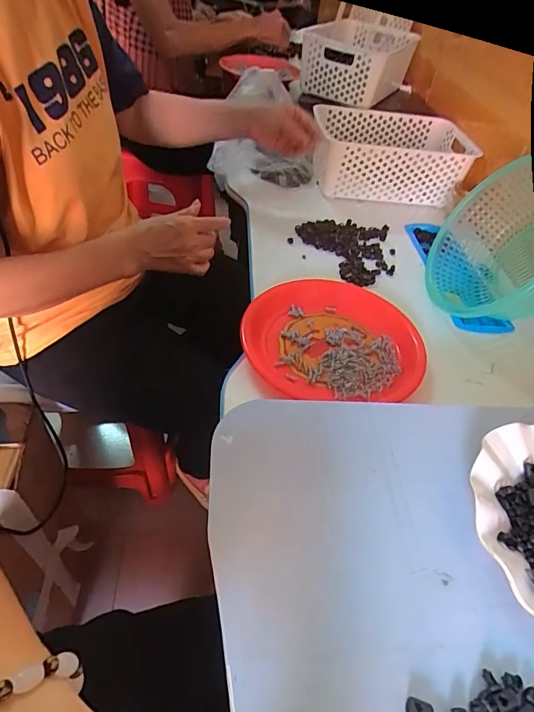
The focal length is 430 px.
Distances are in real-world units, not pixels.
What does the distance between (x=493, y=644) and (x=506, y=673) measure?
0.64 inches

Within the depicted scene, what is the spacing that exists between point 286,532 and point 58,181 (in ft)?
1.67

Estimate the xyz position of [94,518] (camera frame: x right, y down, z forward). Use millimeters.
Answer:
(-366, 346, 918)

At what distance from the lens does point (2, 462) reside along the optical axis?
59.7cm

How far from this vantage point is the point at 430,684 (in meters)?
0.28

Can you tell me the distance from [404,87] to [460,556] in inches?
40.93

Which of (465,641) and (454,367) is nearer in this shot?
(465,641)

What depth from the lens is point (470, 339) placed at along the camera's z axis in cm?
60.4

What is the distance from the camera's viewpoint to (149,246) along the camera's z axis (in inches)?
21.28

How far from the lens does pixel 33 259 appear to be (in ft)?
1.65

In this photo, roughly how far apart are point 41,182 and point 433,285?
0.56 meters

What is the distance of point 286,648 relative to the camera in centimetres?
28.1

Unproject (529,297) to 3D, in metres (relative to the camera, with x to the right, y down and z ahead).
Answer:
(0.324, -0.072, 0.535)

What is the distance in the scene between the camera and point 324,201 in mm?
819

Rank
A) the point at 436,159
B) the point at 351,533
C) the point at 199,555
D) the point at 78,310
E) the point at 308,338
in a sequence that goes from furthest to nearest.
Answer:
the point at 199,555 → the point at 436,159 → the point at 78,310 → the point at 308,338 → the point at 351,533

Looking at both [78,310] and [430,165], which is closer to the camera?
[78,310]

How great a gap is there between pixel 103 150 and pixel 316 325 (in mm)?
385

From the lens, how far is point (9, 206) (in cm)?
52.9

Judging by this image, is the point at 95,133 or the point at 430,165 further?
the point at 430,165

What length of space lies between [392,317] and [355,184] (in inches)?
13.65

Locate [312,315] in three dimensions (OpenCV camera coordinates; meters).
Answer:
(0.062, -0.056, 0.597)

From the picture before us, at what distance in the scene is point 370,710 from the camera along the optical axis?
0.26 metres

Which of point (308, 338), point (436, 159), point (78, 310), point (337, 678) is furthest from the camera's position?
point (436, 159)
